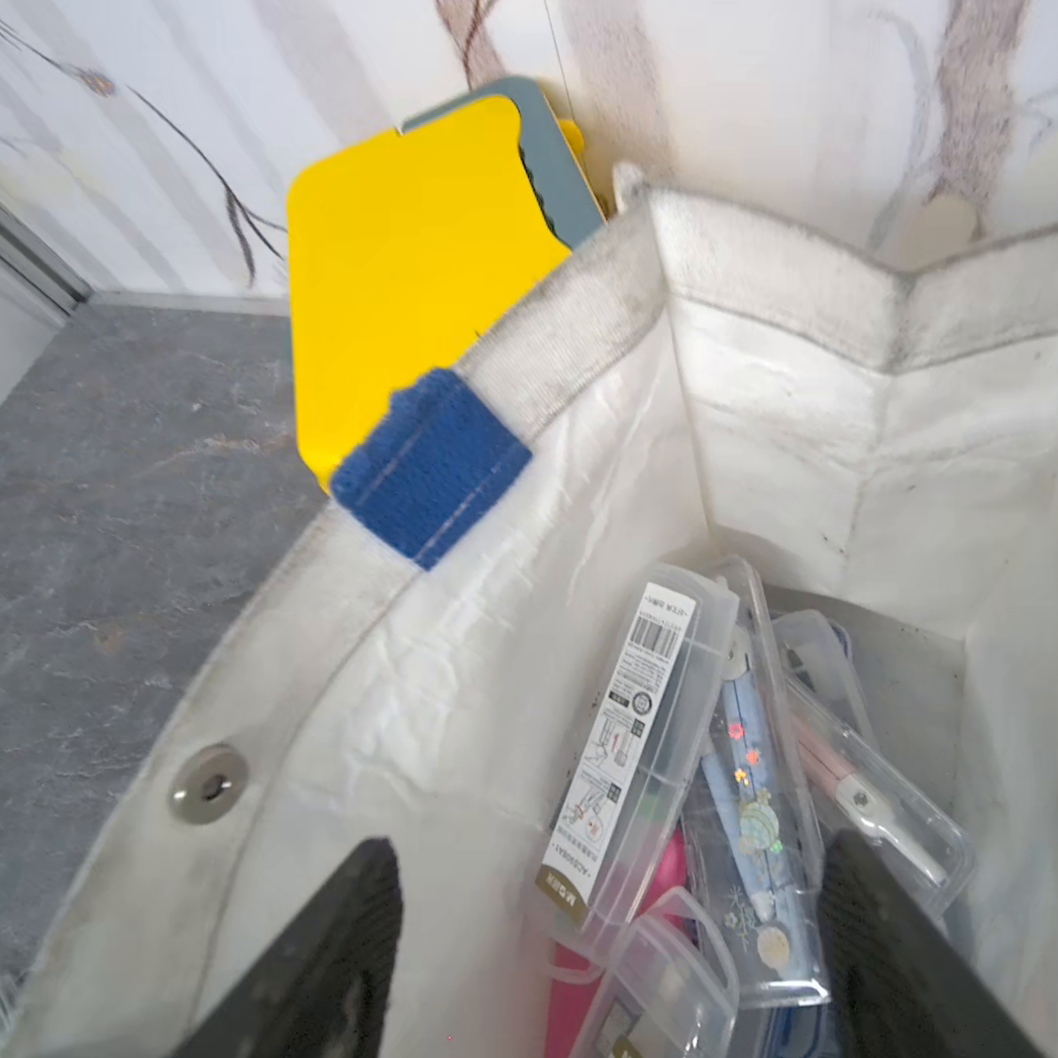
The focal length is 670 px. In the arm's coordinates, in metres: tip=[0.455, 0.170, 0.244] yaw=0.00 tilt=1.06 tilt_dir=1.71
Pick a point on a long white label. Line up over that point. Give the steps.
Long white label: at (650, 652)
Spot straight below the gripper: (706, 929)
Offset right in the image ~ -0.011 m
Offset up in the image ~ 0.079 m
Image right, in the arm's axes = (cos(yaw), sin(yaw)) = (cos(0.00), sin(0.00)) = (1.000, 0.000)
Image up, in the arm's axes = (-sin(yaw), cos(yaw)) = (0.000, 1.000)
Move = offset right * image right + offset up * image up = -0.011 * (1.000, 0.000) + 0.079 * (0.000, 1.000) = (-0.011, 0.079) m
Target = tip + move = (0.455, 0.170) + (-0.011, 0.079) = (0.444, 0.249) m
Distance to move = sqrt((-0.011)**2 + 0.079**2) = 0.080 m
Lined up before moving (within 0.02 m)? 0.080 >= 0.02, so no
